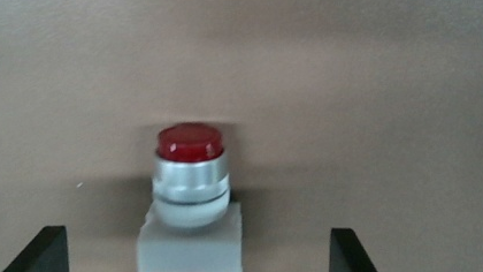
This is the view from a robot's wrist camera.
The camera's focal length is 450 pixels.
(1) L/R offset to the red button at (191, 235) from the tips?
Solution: 0.2cm to the left
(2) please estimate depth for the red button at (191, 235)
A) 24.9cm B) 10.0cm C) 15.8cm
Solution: C
